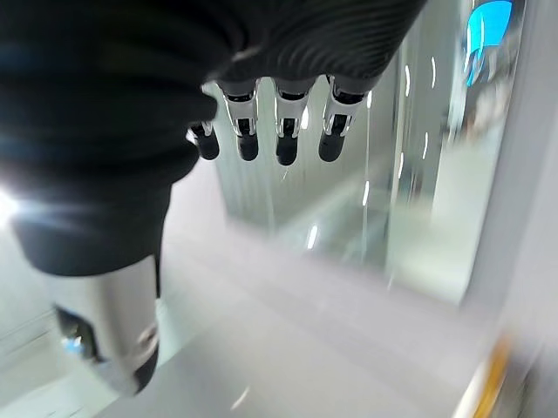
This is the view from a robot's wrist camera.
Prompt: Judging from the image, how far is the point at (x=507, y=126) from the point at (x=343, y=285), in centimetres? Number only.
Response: 39.5

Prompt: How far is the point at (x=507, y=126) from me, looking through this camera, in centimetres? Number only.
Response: 32.4

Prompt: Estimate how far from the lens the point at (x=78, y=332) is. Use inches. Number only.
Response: 3.5

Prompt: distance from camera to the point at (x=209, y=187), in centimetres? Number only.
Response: 88.5

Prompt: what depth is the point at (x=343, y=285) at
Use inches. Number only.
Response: 23.7

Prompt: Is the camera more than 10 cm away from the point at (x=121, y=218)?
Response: no

